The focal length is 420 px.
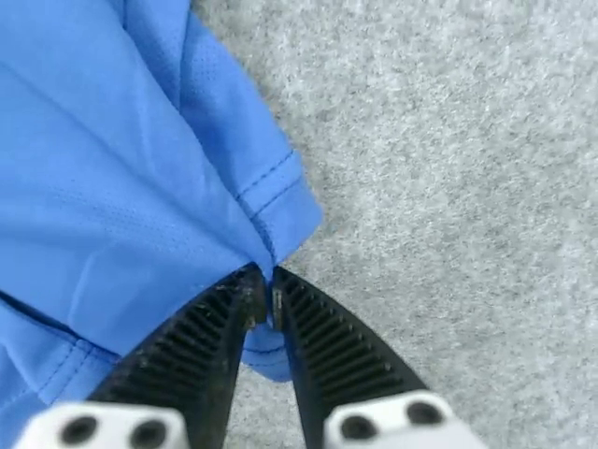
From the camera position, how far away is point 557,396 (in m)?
0.214

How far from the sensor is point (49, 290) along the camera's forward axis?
0.461 feet

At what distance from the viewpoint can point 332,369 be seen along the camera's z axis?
0.304 ft

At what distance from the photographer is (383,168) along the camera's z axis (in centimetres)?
16.1

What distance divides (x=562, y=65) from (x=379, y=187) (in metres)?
0.079

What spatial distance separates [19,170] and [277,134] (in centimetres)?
7.9

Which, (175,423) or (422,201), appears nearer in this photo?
(175,423)

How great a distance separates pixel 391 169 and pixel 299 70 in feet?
0.166

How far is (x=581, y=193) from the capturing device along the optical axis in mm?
174

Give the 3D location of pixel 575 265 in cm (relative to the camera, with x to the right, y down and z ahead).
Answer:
(12.4, 2.1, 18.7)

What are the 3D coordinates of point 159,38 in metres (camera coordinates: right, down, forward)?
(-0.040, -0.053, 0.126)

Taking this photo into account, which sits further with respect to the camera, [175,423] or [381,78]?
[381,78]

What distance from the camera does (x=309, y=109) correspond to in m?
0.151

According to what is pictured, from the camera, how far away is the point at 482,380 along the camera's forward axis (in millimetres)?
204

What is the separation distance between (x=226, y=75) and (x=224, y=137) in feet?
0.062

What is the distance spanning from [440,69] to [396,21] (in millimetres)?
23

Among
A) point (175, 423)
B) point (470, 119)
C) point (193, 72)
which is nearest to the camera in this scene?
point (175, 423)

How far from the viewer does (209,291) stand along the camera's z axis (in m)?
0.117

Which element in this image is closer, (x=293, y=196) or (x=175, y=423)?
(x=175, y=423)

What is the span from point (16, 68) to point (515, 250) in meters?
0.192

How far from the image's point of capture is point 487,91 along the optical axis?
0.155 m

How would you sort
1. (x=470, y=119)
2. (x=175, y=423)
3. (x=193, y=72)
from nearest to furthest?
(x=175, y=423) < (x=193, y=72) < (x=470, y=119)

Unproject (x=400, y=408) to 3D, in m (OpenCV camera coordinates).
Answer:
(0.019, 0.034, 0.076)
